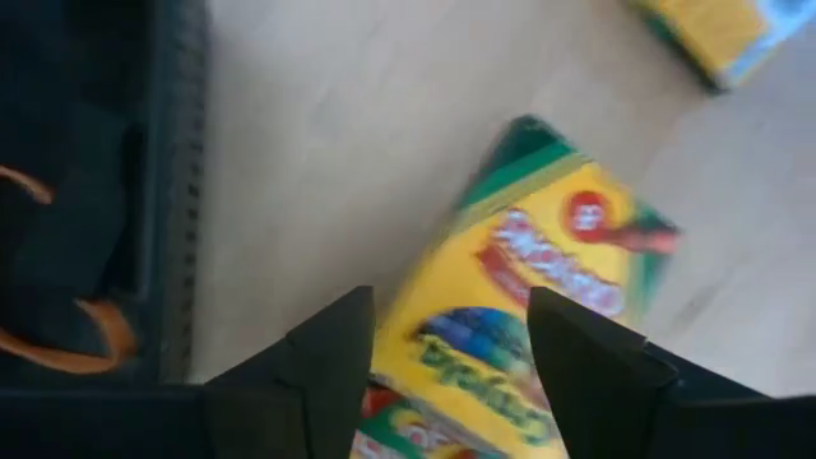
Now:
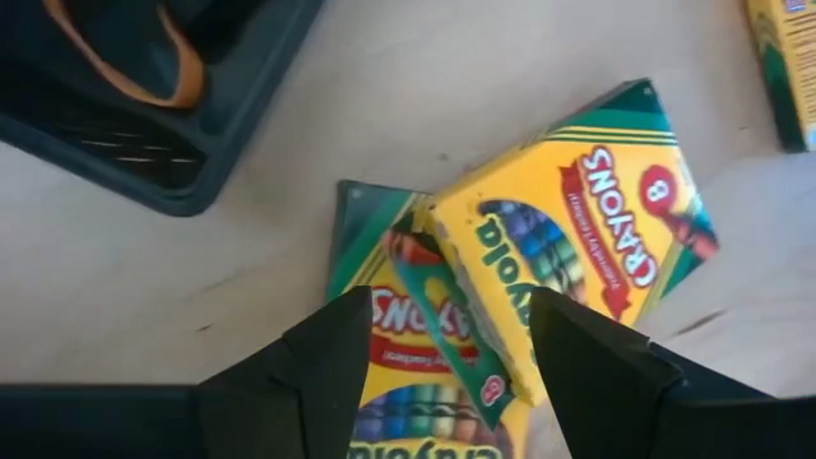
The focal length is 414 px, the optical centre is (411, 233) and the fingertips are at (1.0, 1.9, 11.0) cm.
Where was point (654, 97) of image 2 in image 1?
[545, 127]
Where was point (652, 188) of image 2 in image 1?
[581, 217]
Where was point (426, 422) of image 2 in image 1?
out of view
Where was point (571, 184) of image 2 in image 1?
[493, 263]
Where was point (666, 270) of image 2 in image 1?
[635, 287]
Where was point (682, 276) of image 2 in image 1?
[656, 282]
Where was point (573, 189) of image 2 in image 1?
[496, 267]
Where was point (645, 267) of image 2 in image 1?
[610, 296]
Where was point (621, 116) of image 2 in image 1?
[516, 167]
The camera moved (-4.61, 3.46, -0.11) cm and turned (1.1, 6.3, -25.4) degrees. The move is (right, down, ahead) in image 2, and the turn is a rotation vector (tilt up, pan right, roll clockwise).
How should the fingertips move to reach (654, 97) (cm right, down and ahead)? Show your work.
Match in image 1: (545, 127)
Lens distortion: small
Corrected for the turn = (545, 127) rotated by (-1.1, -6.3, 25.4) degrees = (526, 194)
Parallax in x = 526 − 654 = -128 px
Pixels from centre = 526 − 411 = 115 px
Depth = (focal length × move right − pixels from centre × move ahead) / parallax = (414 × (-4.61) − 115 × (-0.11)) / (-128) = (-1908.54 − (-12.65)) / (-128) = -1895.89 / (-128) = 14.8 cm
Right of the camera = (x − centre x) × depth / focal length = (654 − 411) × 14.8 / 414 = 8.7 cm
Down from the camera = (y − centre y) × depth / focal length = (97 − 233) × 14.8 / 414 = -4.9 cm
Offset = (right, down, depth) − fingertips = (8.7, -4.9, 14.8) − (1.0, 1.9, 11.0) = (7.7, -6.8, 3.8) cm
If I closed now, would that point be between the fingertips? no
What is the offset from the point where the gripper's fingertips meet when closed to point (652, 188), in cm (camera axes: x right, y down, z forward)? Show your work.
Match in image 1: (581, 217)
Lens distortion: small
Corrected for the turn = (581, 217) rotated by (-1.1, -6.3, 25.4) degrees = (521, 287)
Parallax in x = 521 − 652 = -131 px
Pixels from centre = 521 − 411 = 110 px
Depth = (focal length × move right − pixels from centre × move ahead) / parallax = (414 × (-4.61) − 110 × (-0.11)) / (-131) = (-1908.54 − (-12.1)) / (-131) = -1896.44 / (-131) = 14.5 cm
Right of the camera = (x − centre x) × depth / focal length = (652 − 411) × 14.5 / 414 = 8.4 cm
Down from the camera = (y − centre y) × depth / focal length = (188 − 233) × 14.5 / 414 = -1.6 cm
Offset = (right, down, depth) − fingertips = (8.4, -1.6, 14.5) − (1.0, 1.9, 11.0) = (7.4, -3.5, 3.5) cm
If I closed now, would that point be between the fingertips? no
